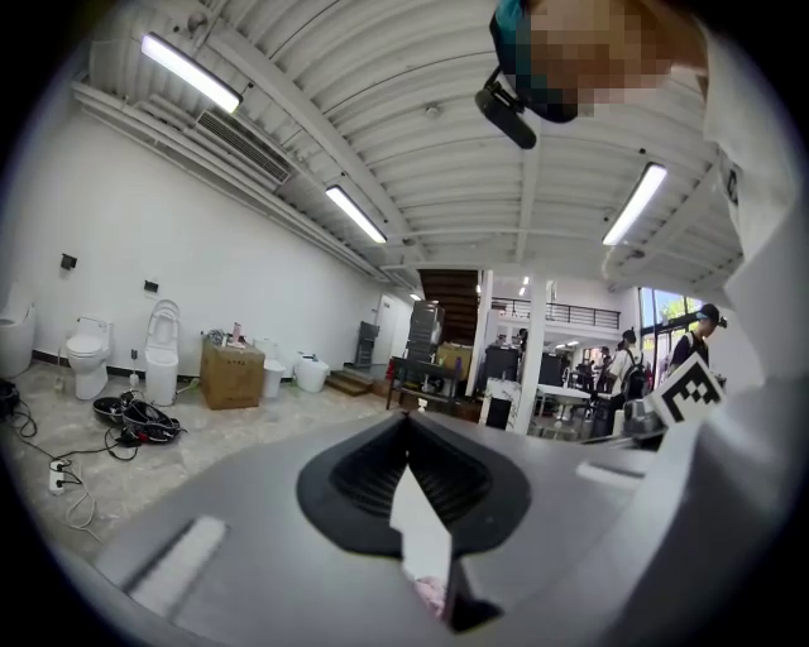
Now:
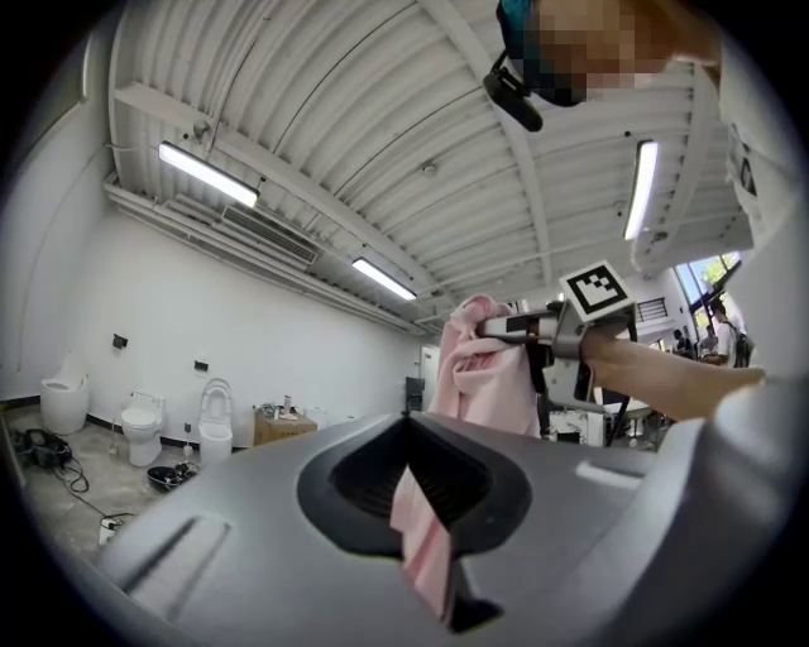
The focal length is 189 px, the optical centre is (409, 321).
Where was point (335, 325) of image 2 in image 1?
[297, 256]
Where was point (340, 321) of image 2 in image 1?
[303, 253]
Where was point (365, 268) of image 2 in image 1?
[339, 199]
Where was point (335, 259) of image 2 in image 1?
[309, 184]
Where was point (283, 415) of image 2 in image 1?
[231, 342]
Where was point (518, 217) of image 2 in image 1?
[508, 188]
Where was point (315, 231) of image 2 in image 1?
[293, 149]
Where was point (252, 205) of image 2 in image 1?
[231, 111]
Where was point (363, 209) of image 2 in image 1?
[351, 134]
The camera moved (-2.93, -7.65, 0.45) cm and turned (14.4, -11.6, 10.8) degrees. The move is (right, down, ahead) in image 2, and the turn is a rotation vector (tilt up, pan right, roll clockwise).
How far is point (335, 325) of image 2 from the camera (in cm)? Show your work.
Same point in image 1: (297, 256)
Lens distortion: too large to triangulate
Depth by eye ≈ 321.9 cm
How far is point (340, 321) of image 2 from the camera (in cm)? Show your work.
Same point in image 1: (303, 253)
Lens distortion: too large to triangulate
Depth by eye ≈ 331.9 cm
